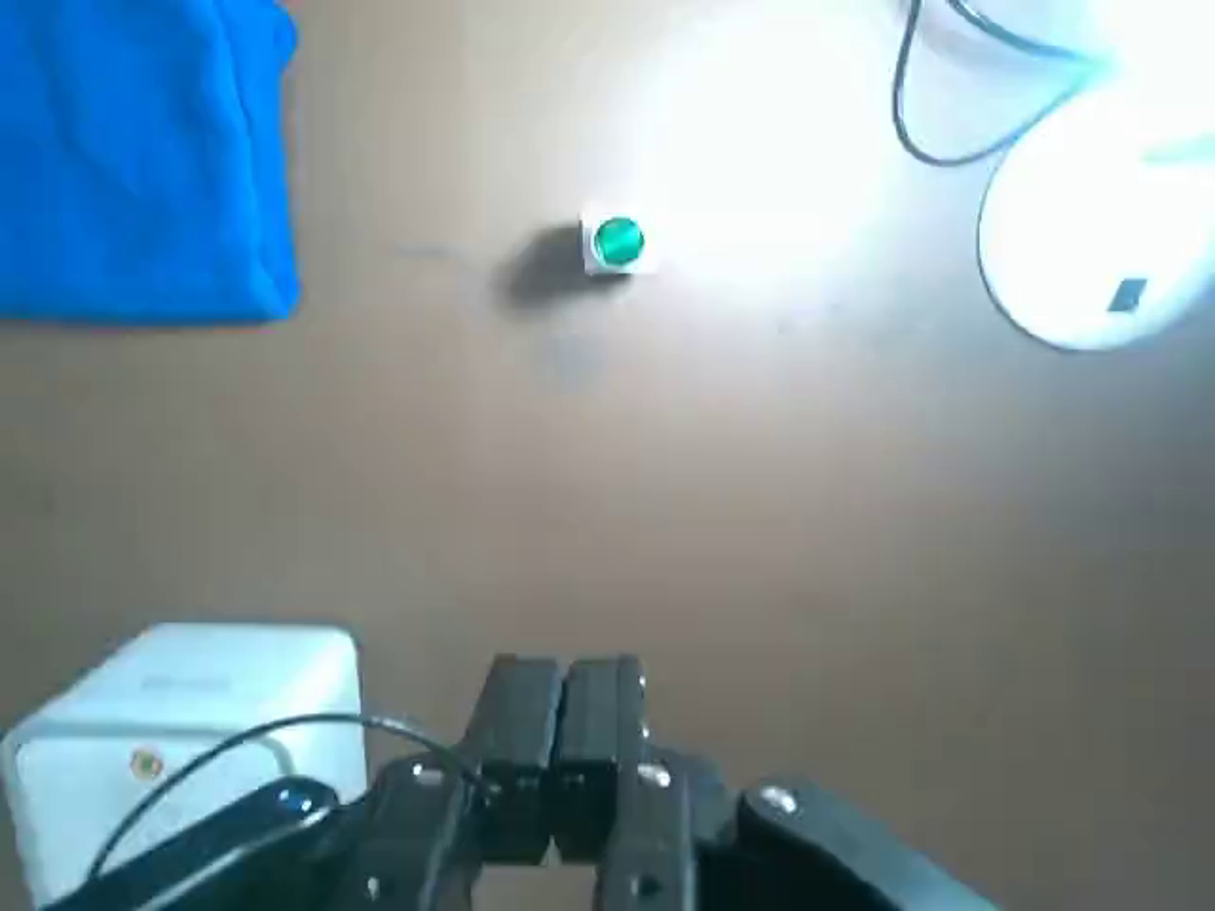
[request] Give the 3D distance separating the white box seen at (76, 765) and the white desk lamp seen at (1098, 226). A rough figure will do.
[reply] Straight line: 605 mm.
